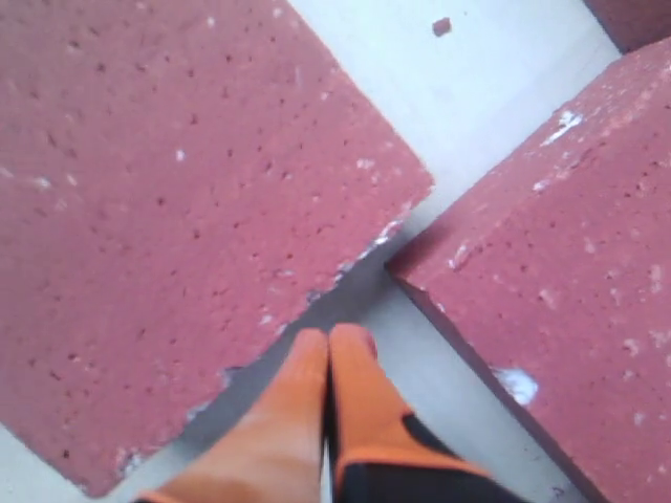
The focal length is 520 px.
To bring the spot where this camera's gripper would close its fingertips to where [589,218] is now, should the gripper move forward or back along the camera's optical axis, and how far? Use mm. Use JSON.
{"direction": "forward", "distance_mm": 22}

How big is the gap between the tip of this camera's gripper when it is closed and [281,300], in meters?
0.021

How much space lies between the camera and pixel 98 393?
0.415ft

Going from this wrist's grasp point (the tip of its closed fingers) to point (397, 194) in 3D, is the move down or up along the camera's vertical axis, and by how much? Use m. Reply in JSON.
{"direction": "up", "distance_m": 0.041}

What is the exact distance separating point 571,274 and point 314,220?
0.239 feet

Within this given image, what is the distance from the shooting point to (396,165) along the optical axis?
0.128m

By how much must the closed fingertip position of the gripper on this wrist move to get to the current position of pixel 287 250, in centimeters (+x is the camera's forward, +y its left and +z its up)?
(0.8, 1.1, 2.7)

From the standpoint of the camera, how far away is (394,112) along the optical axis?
0.611 ft

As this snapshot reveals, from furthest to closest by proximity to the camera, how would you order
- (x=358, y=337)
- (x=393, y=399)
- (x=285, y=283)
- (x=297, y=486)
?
1. (x=285, y=283)
2. (x=358, y=337)
3. (x=393, y=399)
4. (x=297, y=486)

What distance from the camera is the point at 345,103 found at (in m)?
0.125

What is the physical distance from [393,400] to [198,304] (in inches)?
2.40

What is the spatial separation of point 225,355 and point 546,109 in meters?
0.144

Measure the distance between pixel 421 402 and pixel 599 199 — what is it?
3.74 inches

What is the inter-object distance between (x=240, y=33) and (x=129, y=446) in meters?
0.104

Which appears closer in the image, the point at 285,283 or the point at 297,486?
the point at 297,486

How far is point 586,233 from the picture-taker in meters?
0.142

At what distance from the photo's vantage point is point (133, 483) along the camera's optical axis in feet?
0.591

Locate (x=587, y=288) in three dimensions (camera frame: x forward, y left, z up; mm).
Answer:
(143, -70, -16)

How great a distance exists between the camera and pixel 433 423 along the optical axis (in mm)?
191

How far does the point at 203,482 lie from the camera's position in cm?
6.1

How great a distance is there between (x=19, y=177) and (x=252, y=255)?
5.5cm

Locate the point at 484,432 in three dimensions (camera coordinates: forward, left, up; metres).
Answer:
(0.193, -0.056, -0.075)

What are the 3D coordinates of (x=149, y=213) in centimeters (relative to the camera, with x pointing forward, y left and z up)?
(12.4, 4.4, 0.4)

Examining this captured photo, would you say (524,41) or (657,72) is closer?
(657,72)

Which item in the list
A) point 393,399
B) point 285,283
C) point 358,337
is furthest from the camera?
point 285,283

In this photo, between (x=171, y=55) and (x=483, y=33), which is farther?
(x=483, y=33)

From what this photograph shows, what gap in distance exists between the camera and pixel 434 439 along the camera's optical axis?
2.94 inches
